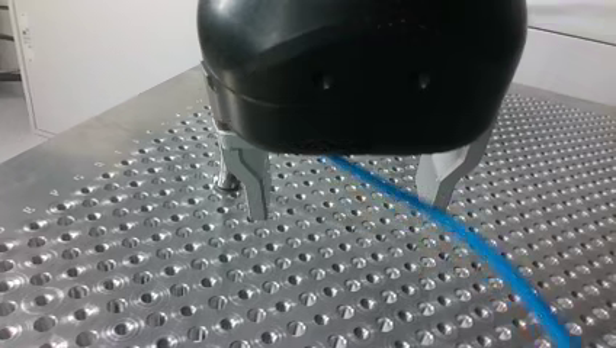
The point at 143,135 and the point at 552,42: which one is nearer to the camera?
the point at 143,135
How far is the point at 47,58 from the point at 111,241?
147.1 centimetres
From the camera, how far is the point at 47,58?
142.3 centimetres
